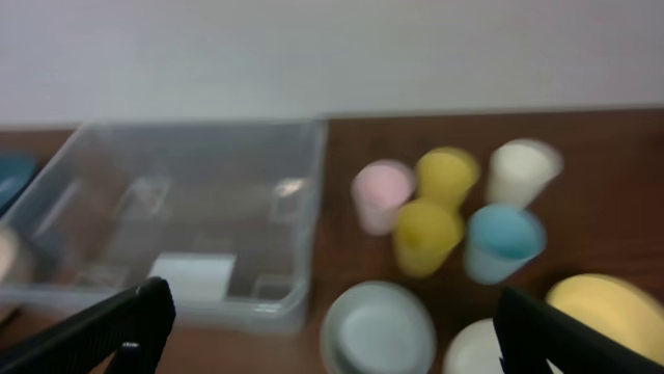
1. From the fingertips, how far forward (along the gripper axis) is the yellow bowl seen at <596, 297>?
23.0 cm
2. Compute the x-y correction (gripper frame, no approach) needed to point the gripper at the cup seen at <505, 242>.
right: 21.6 cm and down: 16.4 cm
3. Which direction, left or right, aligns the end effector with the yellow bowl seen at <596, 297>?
right
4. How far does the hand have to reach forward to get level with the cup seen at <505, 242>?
27.6 cm
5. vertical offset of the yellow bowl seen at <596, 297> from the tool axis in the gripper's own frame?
down: 20.8 cm
